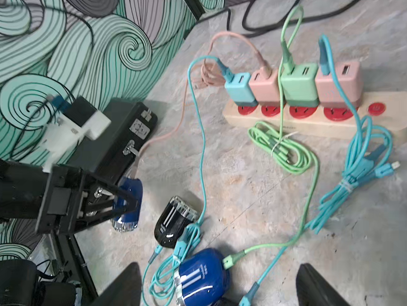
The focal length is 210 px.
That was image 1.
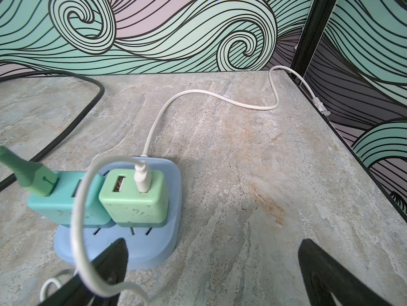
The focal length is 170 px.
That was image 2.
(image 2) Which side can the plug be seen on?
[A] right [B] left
B

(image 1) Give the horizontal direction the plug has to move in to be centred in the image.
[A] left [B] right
A

